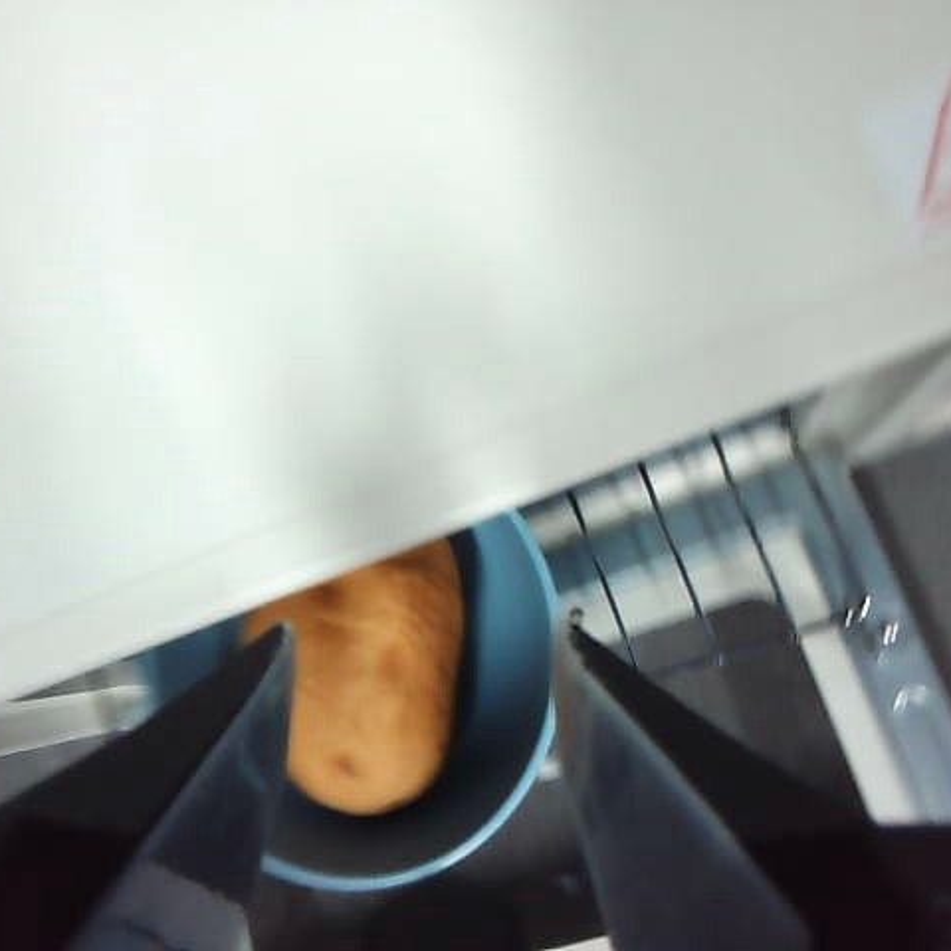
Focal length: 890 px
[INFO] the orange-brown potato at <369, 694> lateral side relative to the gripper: left
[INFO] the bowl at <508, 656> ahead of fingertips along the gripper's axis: 11.0 centimeters
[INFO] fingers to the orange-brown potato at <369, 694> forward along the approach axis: 8.5 centimeters
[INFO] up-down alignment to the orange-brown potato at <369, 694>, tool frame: 6.9 centimeters down
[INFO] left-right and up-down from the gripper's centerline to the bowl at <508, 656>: 2.2 centimeters right / 7.3 centimeters down
